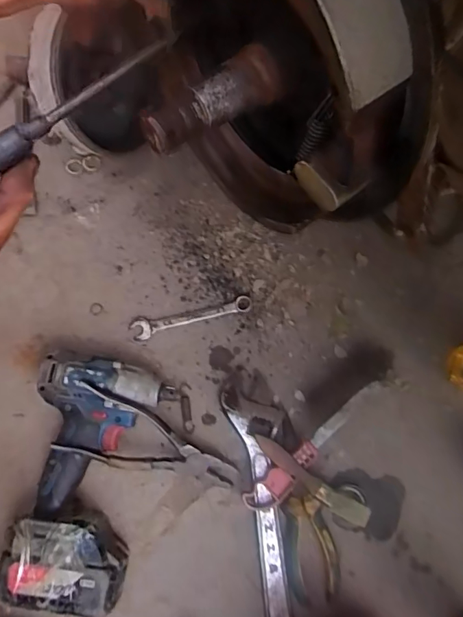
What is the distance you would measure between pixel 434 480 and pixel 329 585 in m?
0.165

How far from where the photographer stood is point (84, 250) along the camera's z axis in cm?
59.8

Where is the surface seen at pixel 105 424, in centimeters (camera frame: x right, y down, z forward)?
(-13.3, 12.2, 50.8)

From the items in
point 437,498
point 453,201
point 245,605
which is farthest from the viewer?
point 453,201

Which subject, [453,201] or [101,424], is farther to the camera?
[453,201]

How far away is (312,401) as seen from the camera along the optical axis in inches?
21.69

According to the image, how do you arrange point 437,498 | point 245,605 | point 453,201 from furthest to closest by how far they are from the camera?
point 453,201
point 437,498
point 245,605

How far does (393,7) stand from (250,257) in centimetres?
43.0

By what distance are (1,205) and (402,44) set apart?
0.189 metres

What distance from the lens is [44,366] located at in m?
0.520

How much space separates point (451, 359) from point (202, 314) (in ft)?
0.985

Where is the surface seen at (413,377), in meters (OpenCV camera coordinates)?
(0.215, 0.081, 0.569)

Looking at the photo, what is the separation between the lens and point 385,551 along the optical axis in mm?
525

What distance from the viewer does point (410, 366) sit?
1.867 ft

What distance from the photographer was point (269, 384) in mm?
561

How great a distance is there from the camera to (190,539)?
52.7 cm

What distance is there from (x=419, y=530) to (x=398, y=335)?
21.7 centimetres

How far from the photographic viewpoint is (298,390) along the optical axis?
0.565m

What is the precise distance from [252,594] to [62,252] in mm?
443

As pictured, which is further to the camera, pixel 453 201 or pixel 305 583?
pixel 453 201

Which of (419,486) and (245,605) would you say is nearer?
(245,605)

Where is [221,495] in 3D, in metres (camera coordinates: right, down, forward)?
(-0.011, 0.209, 0.539)

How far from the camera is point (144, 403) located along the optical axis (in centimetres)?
51.2
